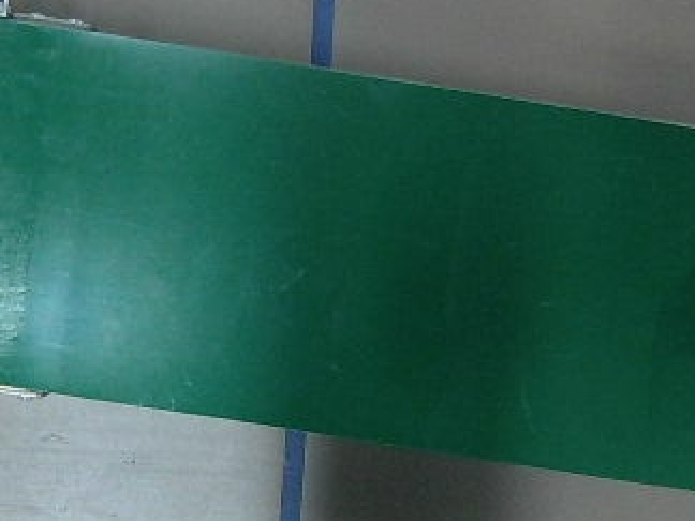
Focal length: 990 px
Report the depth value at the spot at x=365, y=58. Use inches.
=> 19.0 inches.
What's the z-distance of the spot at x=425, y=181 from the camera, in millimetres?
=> 414 millimetres.
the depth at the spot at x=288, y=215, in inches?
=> 16.1 inches.
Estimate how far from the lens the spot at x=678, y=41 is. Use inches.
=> 19.4 inches.
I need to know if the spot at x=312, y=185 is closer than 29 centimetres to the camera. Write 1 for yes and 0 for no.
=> 0
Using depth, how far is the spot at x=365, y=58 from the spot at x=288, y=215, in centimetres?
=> 11.1 centimetres.
